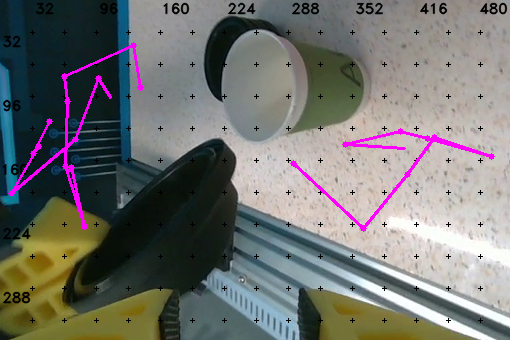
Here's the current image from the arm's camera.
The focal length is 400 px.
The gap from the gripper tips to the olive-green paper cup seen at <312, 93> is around 228 millimeters.
